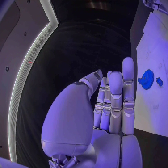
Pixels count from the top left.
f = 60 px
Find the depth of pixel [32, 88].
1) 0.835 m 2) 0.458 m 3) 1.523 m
1
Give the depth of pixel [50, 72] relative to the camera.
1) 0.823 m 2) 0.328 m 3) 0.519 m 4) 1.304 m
1
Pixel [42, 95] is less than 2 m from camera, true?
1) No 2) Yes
2
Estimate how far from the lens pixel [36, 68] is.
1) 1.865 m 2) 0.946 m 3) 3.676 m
2
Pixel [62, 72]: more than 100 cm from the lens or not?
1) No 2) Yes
1
